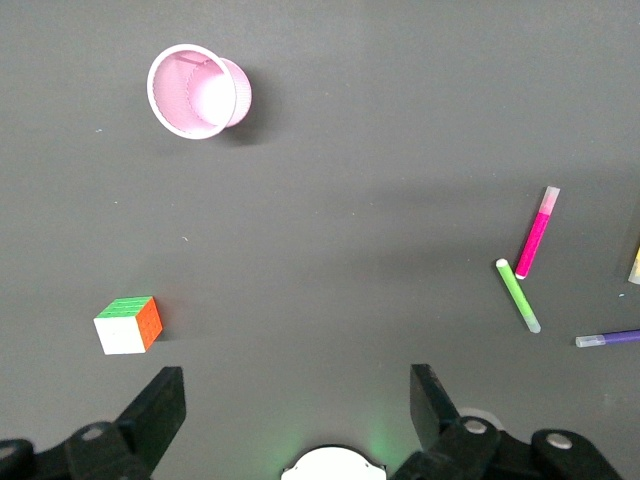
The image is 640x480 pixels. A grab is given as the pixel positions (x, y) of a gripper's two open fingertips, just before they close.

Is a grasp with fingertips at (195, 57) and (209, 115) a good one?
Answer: No

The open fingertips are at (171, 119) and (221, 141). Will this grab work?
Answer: No

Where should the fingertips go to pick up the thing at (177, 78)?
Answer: [[227, 49], [228, 138]]

